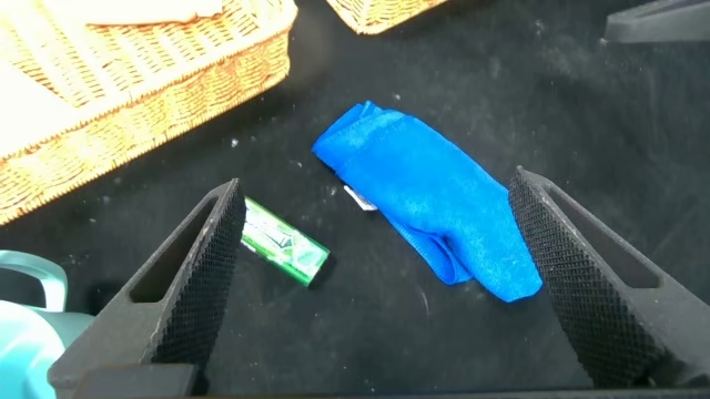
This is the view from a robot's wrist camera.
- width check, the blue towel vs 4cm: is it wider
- Yes
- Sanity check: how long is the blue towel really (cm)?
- About 19.8cm
